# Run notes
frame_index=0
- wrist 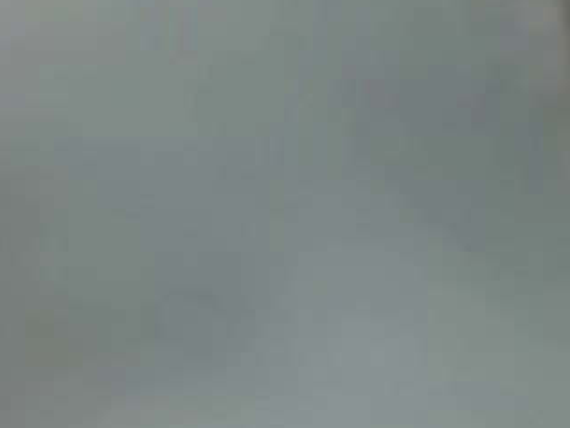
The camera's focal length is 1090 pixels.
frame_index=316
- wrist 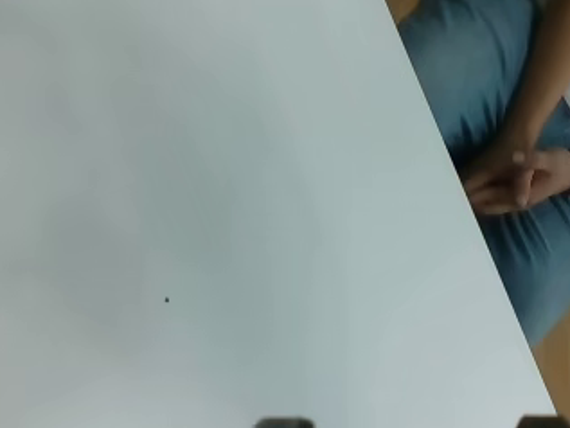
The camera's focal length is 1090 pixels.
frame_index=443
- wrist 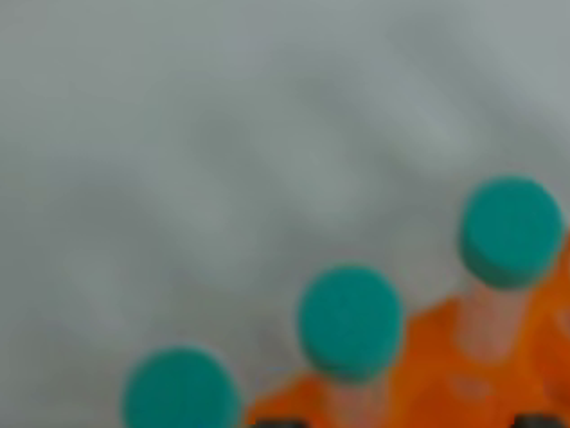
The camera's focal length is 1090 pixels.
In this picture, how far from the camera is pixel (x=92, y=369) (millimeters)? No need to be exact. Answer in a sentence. I'd say 350 millimetres.
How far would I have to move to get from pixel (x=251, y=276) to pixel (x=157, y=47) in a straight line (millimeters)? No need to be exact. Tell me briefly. Just about 96 millimetres.
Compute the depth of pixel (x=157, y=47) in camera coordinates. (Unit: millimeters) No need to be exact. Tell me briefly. Somewhere near 401 millimetres.
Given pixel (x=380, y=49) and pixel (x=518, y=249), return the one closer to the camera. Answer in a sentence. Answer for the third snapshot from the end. I'd say pixel (x=518, y=249).
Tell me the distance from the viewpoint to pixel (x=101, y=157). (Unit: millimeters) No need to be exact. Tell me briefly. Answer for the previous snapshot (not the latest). Roughly 462 millimetres from the viewpoint.
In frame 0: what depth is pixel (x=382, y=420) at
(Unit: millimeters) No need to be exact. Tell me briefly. Maybe 258 millimetres.
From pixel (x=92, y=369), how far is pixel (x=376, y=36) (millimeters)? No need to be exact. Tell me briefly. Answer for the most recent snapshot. Roughly 157 millimetres.
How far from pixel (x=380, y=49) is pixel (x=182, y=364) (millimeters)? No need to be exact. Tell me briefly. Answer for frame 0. Close to 123 millimetres.
